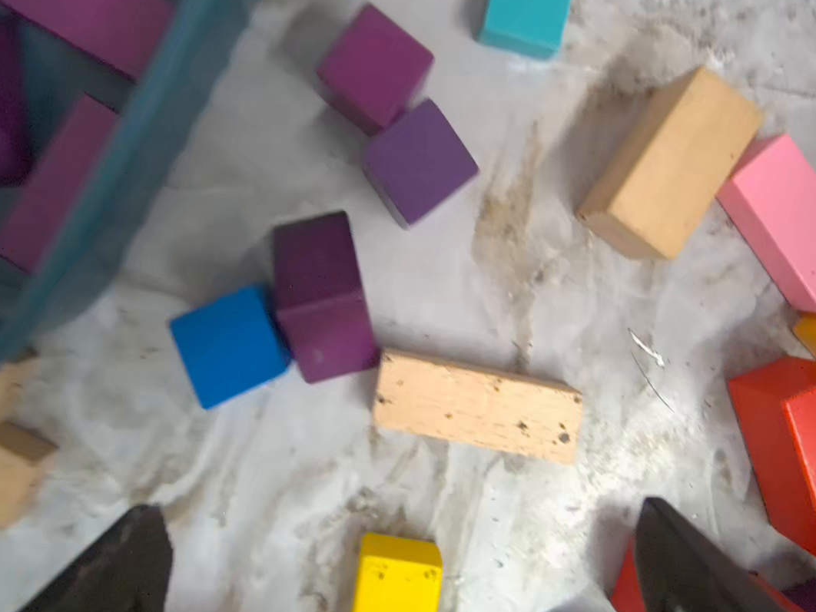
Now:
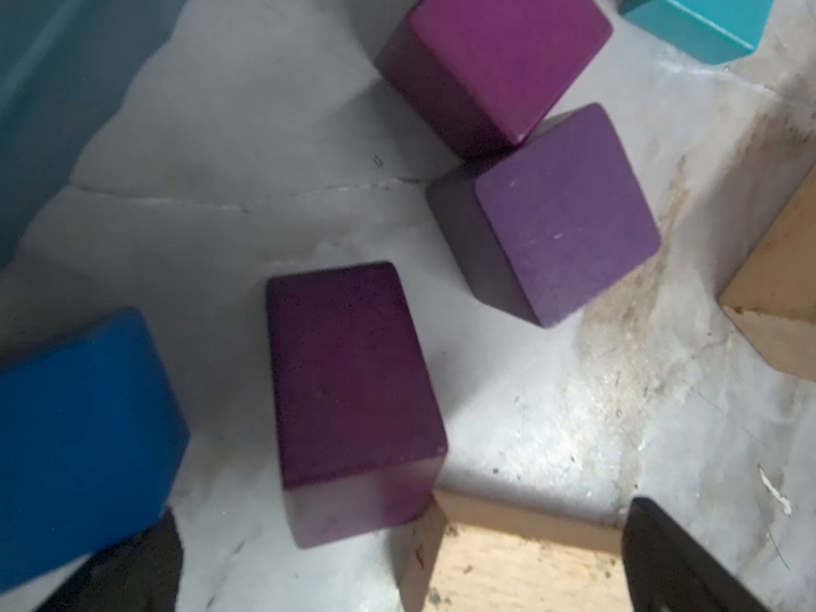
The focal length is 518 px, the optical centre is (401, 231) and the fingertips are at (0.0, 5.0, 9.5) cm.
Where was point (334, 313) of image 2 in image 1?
[306, 238]
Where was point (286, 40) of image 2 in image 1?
[272, 93]
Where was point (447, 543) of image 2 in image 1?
[385, 366]
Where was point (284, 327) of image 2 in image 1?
[282, 247]
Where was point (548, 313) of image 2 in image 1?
[410, 220]
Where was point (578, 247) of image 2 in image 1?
[424, 180]
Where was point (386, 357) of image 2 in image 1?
[333, 256]
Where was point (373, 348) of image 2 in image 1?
[326, 253]
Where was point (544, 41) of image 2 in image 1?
[391, 70]
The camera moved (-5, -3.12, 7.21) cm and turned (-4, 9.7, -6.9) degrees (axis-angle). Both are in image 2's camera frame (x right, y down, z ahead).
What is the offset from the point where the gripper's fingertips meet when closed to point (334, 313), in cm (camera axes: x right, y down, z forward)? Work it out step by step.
Match in image 1: (306, 238)
Lens distortion: small
Corrected for the turn = (306, 238) rotated by (4, -9.7, 6.9) degrees = (213, 184)
Disparity in y = 184 - 313 = -129 px
Pixels from centre = 184 - 231 = -47 px
Depth = (focal length · move down - pixels from centre · move ahead) / disparity = (518 · (-3.12) - (-47) · 7.21) / (-129) = (-1616.16 - (-338.87)) / (-129) = -1277.29 / (-129) = 9.9 cm
Right of the camera = (x - centre x) · depth / focal length = (334 - 401) · 9.9 / 518 = -1.3 cm
Down from the camera = (y - centre y) · depth / focal length = (313 - 231) · 9.9 / 518 = 1.6 cm
Offset = (right, down, depth) - fingertips = (-1.3, 1.6, 9.9) - (0.0, 5.0, 9.5) = (-1.3, -3.4, 0.4) cm
If I closed now, would that point be between the fingertips? no
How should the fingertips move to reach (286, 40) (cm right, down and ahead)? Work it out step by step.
Match in image 1: (272, 93)
Lens distortion: small
Corrected for the turn = (272, 93) rotated by (4, -9.7, 6.9) degrees = (191, 23)
Disparity in x = 191 - 286 = -95 px
Pixels from centre = 191 - 401 = -210 px
Depth = (focal length · move right - pixels from centre · move ahead) / disparity = (518 · (-5) - (-210) · 7.21) / (-95) = (-2590 - (-1514.1)) / (-95) = -1075.9 / (-95) = 11.3 cm
Right of the camera ≈ -2.5 cm
Down from the camera ≈ -4.0 cm
Offset = (right, down, depth) - fingertips = (-2.5, -4.0, 11.3) - (0.0, 5.0, 9.5) = (-2.5, -9.0, 1.8) cm
If I closed now, would that point be between the fingertips? no
